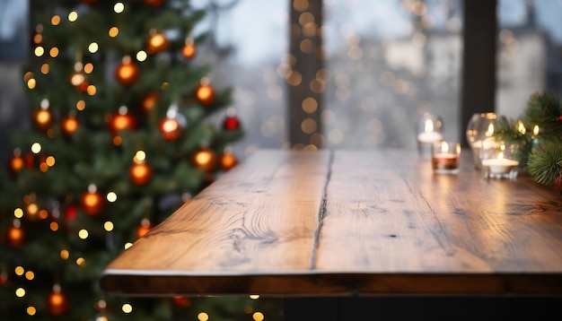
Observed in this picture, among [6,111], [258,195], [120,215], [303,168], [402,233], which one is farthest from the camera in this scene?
[6,111]

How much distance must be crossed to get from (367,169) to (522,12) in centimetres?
196

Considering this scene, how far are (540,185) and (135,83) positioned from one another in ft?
5.95

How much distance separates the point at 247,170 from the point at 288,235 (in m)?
0.91

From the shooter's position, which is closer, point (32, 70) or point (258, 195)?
point (258, 195)

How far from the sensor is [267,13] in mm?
3551

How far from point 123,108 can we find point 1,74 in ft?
3.13

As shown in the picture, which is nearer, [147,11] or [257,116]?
[147,11]

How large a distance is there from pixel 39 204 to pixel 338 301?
2.07 metres

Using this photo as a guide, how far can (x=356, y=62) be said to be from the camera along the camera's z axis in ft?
11.9

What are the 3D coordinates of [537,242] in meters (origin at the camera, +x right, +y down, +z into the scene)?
(0.36, 0.12, 1.02)

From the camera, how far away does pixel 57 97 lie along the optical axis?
118 inches

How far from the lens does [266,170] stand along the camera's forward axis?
1.99 meters

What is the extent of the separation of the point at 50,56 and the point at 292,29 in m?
1.15

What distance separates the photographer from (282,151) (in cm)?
267

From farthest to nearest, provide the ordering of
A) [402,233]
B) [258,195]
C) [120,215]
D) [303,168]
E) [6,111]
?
[6,111] → [120,215] → [303,168] → [258,195] → [402,233]

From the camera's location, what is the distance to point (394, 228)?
3.72 ft

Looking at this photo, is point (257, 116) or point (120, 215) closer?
point (120, 215)

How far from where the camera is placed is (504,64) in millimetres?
3629

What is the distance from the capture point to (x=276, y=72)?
3.59 m

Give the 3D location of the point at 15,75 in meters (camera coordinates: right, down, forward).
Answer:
(-1.29, -0.41, 3.55)

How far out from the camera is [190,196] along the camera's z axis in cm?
310

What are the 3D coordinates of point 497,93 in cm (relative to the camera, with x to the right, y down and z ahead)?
(109, -34, 365)
